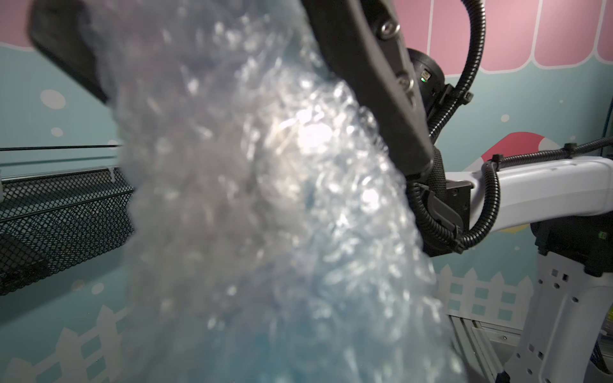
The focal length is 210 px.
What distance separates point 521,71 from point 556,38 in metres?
0.074

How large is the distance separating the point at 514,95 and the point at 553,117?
0.299 feet

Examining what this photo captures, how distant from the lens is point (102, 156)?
1.488 ft

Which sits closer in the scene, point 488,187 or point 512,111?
point 488,187

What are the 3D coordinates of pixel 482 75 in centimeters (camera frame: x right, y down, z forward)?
(39.4, -23.7, 48.7)

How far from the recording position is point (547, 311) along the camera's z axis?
272mm

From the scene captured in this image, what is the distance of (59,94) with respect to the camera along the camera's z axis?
39.4 centimetres

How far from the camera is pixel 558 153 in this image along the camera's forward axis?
0.714 feet

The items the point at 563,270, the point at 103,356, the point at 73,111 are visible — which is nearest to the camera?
the point at 563,270

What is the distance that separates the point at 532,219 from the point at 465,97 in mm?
145

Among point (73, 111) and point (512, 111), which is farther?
point (512, 111)

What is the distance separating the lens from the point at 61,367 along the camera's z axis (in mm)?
408

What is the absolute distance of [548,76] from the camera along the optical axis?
45.7cm

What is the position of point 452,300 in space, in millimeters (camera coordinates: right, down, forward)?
(410, 308, 612)

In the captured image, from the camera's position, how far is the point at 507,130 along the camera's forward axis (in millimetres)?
496

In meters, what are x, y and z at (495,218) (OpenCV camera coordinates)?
(0.164, 0.027, 0.189)

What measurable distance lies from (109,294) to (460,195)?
0.687 m

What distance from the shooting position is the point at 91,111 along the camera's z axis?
43.7 centimetres

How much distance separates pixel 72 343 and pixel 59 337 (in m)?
0.029

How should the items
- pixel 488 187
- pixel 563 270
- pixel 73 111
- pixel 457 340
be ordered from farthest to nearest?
pixel 457 340 → pixel 73 111 → pixel 563 270 → pixel 488 187

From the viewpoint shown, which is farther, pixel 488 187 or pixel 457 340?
pixel 457 340

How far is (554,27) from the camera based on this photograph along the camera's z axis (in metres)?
0.437

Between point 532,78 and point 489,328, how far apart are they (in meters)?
0.593
